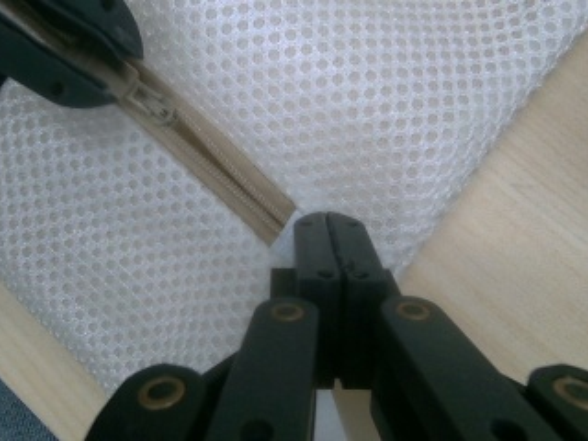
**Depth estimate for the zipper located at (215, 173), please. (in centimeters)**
12 cm

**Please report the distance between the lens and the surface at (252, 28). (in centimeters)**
11 cm

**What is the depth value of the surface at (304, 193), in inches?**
4 in

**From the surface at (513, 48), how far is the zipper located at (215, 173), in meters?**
0.09 m

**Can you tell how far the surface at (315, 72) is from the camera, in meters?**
0.11 m

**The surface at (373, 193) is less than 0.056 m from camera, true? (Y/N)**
N

